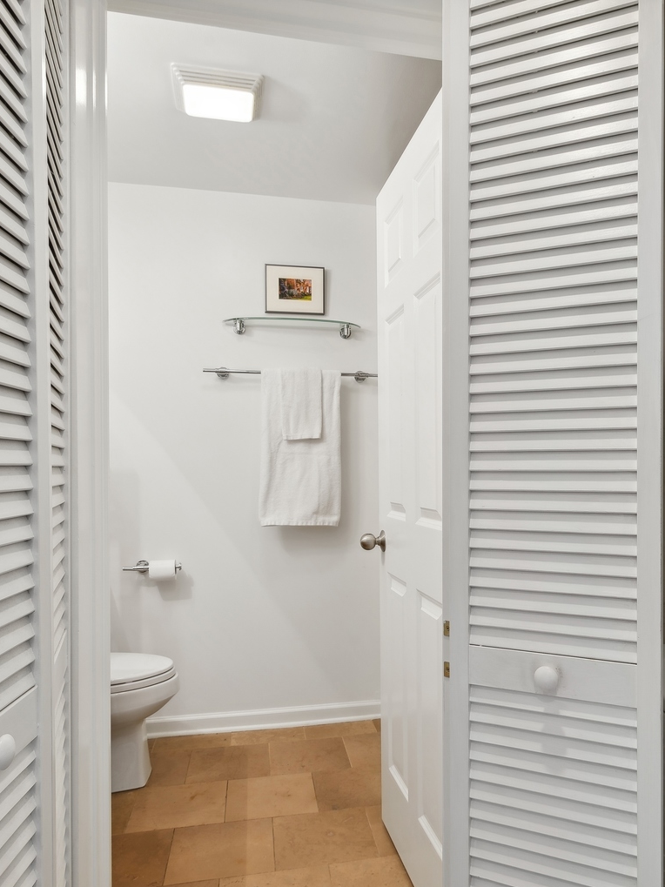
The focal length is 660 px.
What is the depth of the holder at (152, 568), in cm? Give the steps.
Edge pixels: (122, 568), (182, 569)
Physical size ≈ 25.9 cm
Apparent size = sqrt((182 - 122)^2 + (569 - 568)^2) = 60 px
Distance from the camera = focal length * physical size / apparent size = 660 * 25.9 / 60 = 284.9 cm
